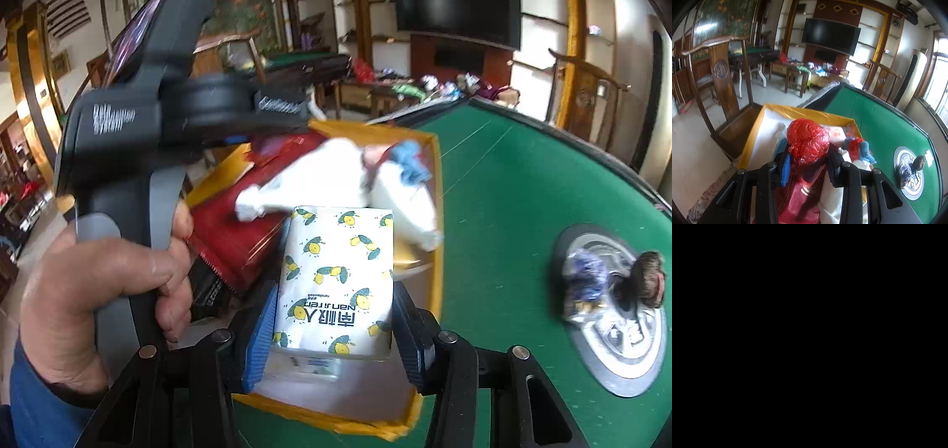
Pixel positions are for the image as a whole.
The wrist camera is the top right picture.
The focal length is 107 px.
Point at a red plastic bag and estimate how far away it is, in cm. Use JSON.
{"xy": [808, 140], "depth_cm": 9.9}
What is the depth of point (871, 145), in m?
0.267
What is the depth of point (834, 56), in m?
2.020
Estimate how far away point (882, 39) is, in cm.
128.1
